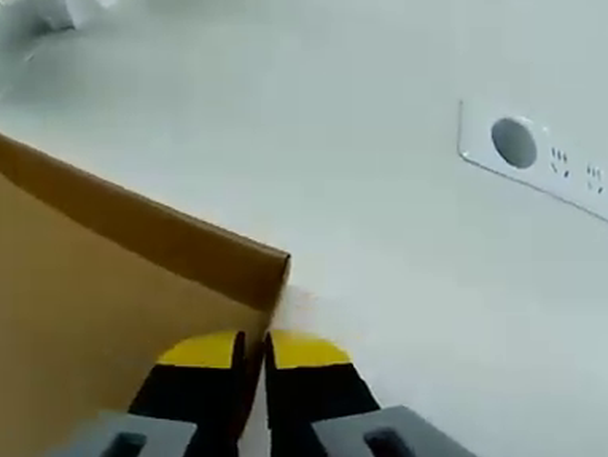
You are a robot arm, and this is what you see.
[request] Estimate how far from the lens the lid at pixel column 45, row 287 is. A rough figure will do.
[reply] 15 cm
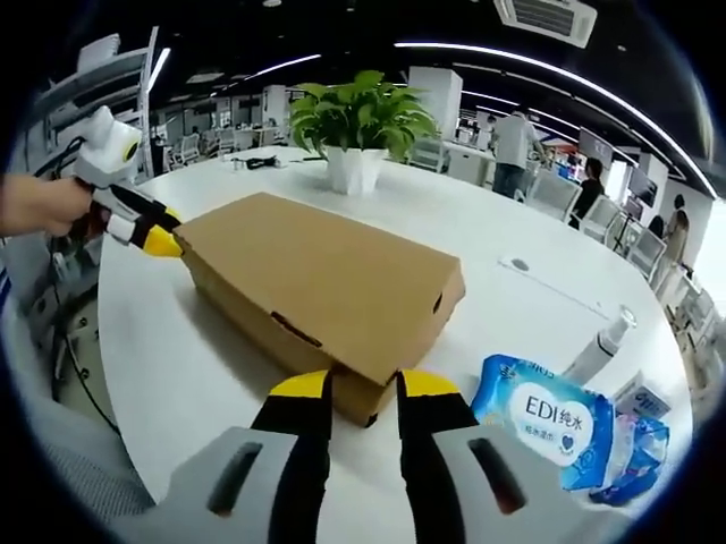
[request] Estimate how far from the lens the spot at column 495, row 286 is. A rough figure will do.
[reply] 34 cm
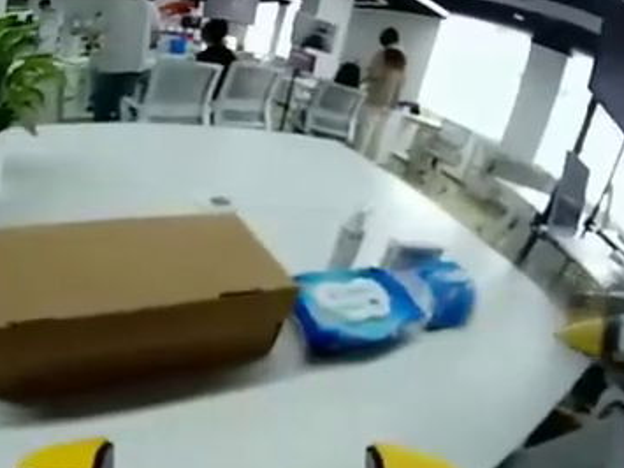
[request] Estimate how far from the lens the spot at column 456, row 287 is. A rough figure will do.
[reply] 55 cm
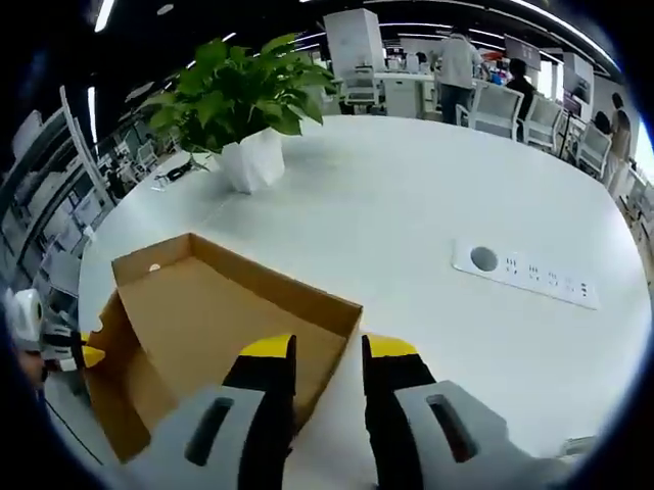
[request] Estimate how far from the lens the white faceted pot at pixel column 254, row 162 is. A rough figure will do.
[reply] 39 cm
